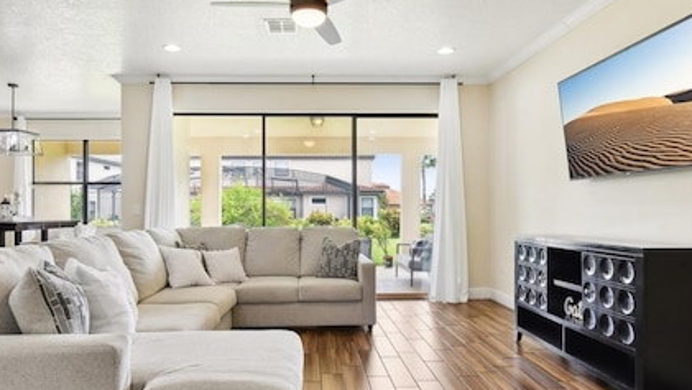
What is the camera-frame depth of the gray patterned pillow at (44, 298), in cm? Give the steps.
Edge pixels: (8, 302), (88, 302)
Real size across the view ≈ 30.7 cm
Size in pixels = 88 − 8 = 80 px
Focal length ≈ 500 px
Depth = focal length × real size / size in pixels = 500 × 30.7 / 80 = 191.9 cm
